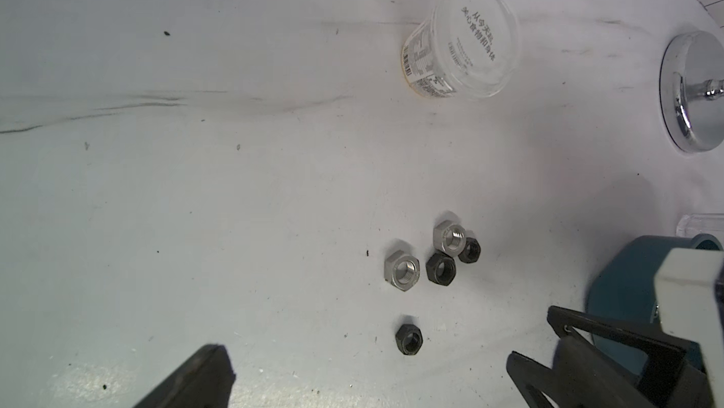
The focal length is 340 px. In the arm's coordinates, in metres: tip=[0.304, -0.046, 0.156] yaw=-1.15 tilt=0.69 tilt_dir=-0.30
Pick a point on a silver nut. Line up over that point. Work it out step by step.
Silver nut: at (400, 263)
Where the gripper would land: (274, 252)
Gap right in the image ≈ 0.092 m
Gap up in the image ≈ -0.016 m
Image right, in the arm's axes = (cos(yaw), sin(yaw)) = (cos(-1.15), sin(-1.15)) = (0.408, -0.913)
Image up, in the arm's axes = (-sin(yaw), cos(yaw)) = (0.913, 0.408)
Move = gap right × image right + gap up × image up = 0.092 × (0.408, -0.913) + (-0.016) × (0.913, 0.408) = (0.023, -0.091) m
Goal = tip + move = (0.304, -0.046) + (0.023, -0.091) = (0.327, -0.137) m
Distance to move = √(0.023² + (-0.091)²) = 0.094 m
Lined up before moving (within 0.02 m)? 0.094 ≥ 0.02, so no
